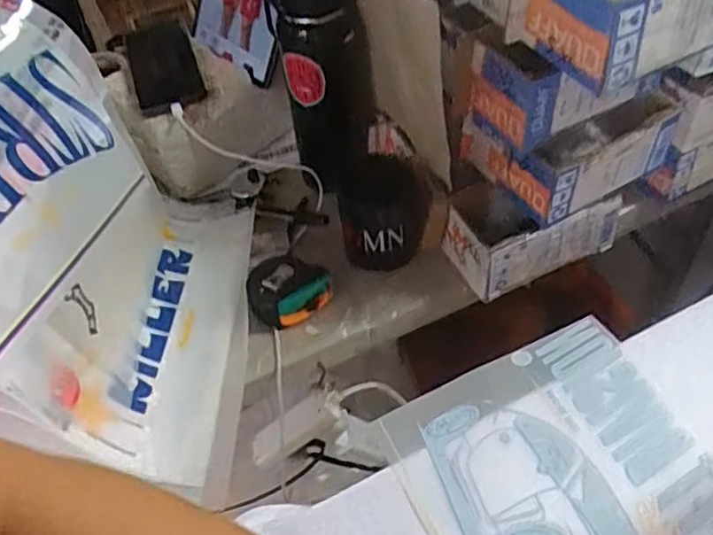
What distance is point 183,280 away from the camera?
73.3 centimetres

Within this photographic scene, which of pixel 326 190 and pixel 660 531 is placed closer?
pixel 660 531

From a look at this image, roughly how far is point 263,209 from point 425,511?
0.451 m

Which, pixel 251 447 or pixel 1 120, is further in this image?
pixel 251 447

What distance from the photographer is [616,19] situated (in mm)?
455

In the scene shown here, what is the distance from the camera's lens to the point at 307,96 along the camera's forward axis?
71.8cm

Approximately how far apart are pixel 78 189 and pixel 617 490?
1.591 feet

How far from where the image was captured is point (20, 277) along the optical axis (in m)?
0.482

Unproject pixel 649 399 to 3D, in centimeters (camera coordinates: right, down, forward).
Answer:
(20.0, 9.0, 46.8)

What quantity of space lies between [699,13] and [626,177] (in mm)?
191

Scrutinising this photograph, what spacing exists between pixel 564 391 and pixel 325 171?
393 mm

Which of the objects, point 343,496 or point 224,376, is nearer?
point 343,496

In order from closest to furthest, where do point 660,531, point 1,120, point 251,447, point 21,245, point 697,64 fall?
1. point 660,531
2. point 21,245
3. point 1,120
4. point 697,64
5. point 251,447

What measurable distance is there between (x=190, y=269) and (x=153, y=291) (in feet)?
0.167

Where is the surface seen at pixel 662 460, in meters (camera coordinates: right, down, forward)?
(0.196, 0.123, 0.439)

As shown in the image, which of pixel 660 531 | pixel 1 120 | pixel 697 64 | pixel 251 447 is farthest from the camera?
pixel 251 447

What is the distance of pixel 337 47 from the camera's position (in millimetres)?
701

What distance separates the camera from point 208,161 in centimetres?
80.4

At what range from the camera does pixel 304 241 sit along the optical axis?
2.559ft

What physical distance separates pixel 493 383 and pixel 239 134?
0.506 meters

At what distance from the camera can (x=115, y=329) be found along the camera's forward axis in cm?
61.8

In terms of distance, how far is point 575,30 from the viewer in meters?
0.496

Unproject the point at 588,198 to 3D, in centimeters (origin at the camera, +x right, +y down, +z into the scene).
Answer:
(22.0, -6.5, 65.0)
